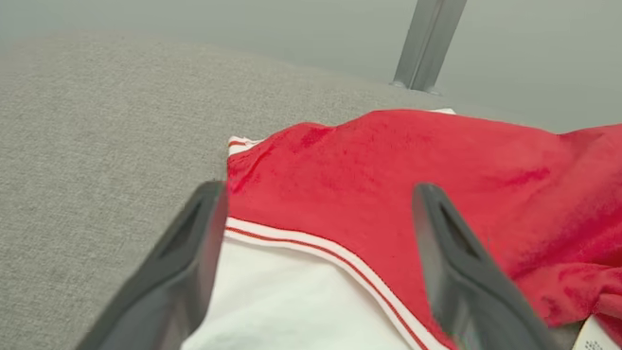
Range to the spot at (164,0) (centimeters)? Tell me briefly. I'd say 78.1 cm.
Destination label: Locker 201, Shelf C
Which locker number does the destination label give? The label gives locker number 201.
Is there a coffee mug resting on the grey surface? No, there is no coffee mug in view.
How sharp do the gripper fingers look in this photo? Blurry and out of focus
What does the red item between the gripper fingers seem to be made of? Soft, velvety fabric
